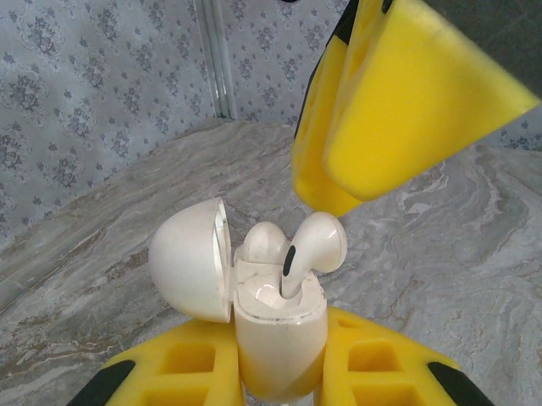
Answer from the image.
The tabletop seen at [440, 279] sits thirty-four centimetres from the camera.
The charging case seen at [279, 334] lies at roughly six centimetres from the camera.
Between the spot at pixel [41, 44] and the lid seen at [190, 258], the object deeper in the scene is the spot at pixel [41, 44].
The nearer to the camera, of the spot at pixel [498, 367] and the spot at pixel [368, 129], is the spot at pixel [368, 129].
In the comparison between the spot at pixel [335, 254] and the spot at pixel [276, 201], the closer to the camera is the spot at pixel [335, 254].
The range from the camera to the spot at pixel [352, 66] is eight centimetres.
The camera is separated from the spot at pixel [369, 156] by seven centimetres.
